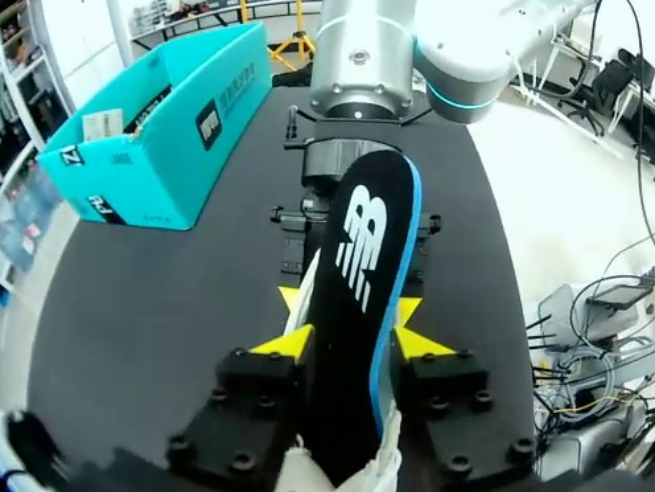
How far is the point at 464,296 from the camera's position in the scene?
0.890 ft

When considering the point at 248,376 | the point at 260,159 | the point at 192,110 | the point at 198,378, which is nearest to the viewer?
the point at 248,376

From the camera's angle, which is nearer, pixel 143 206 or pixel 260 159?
pixel 143 206

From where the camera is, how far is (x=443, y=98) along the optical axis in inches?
10.59

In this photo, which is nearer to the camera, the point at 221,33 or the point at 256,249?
the point at 256,249

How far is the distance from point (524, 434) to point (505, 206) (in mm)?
1419

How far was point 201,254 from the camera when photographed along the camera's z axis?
12.44 inches

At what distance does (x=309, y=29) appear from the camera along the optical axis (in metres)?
2.317

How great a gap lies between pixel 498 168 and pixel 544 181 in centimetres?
38.0

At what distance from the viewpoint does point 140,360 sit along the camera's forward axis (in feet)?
0.803

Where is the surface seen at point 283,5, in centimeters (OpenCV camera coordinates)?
(-52.8, -247.2, 207.2)

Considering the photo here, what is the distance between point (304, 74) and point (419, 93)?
187.0cm

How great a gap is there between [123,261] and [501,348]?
48.1 cm

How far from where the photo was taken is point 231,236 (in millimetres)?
329

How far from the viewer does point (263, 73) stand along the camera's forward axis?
47.4cm

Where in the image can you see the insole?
[363,266]

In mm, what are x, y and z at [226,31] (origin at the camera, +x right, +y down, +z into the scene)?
(-222, -438, 422)

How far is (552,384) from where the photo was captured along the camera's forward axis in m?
0.653
